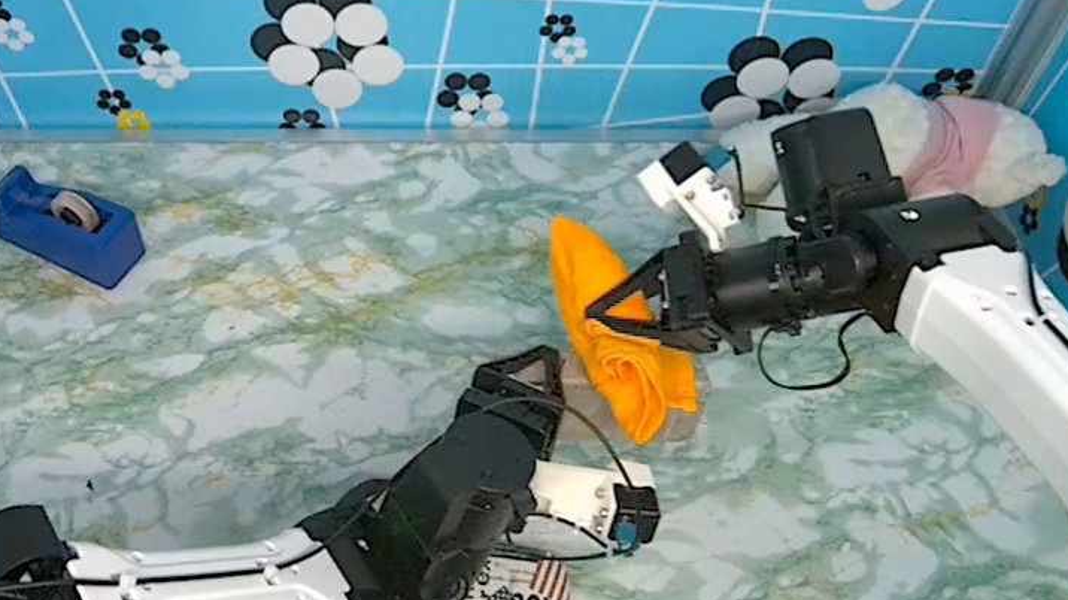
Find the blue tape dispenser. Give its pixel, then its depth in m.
(94, 241), 1.071 m
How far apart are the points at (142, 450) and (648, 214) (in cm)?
57.3
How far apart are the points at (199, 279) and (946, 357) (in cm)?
71.5
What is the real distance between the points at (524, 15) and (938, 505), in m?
0.604
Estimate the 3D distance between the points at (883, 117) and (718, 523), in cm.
44.3
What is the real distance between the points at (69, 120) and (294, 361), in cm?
41.9
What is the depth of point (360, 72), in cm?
120.8
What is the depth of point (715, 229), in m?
0.758
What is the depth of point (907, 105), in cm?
109.8
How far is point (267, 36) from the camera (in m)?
1.172
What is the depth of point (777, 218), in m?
1.085
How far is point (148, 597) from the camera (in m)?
0.505
